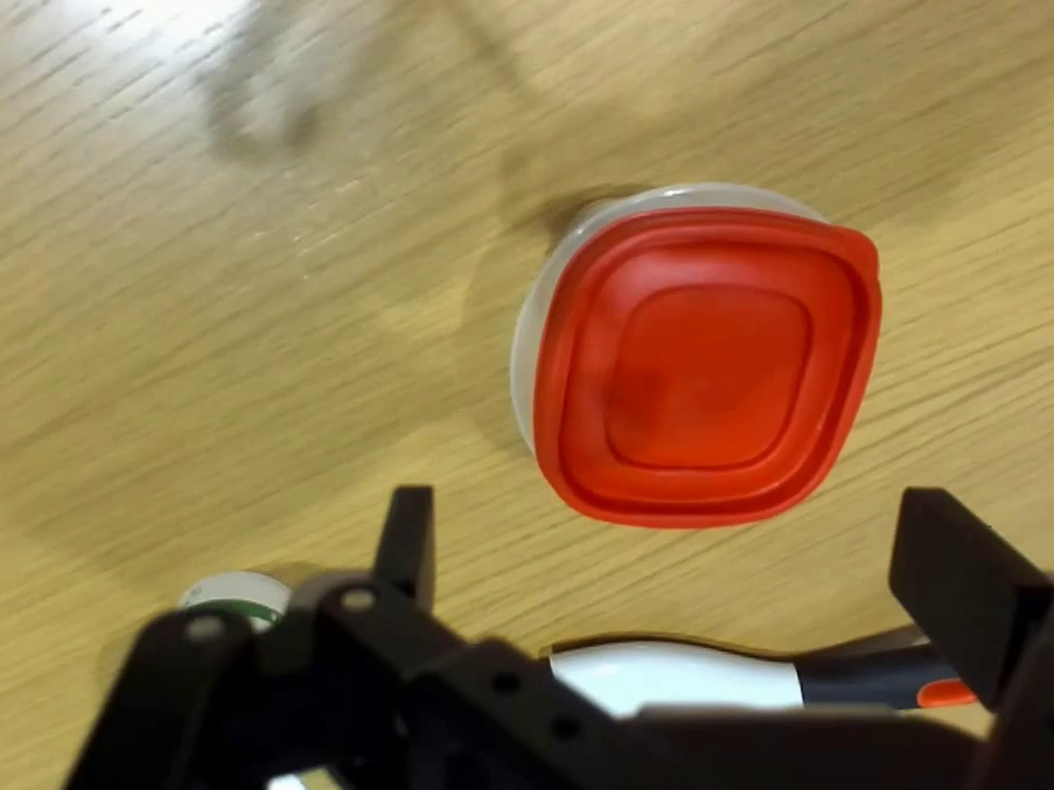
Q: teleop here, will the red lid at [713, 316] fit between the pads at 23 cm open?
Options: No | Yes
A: Yes
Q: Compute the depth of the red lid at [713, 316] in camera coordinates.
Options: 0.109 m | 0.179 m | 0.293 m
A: 0.293 m
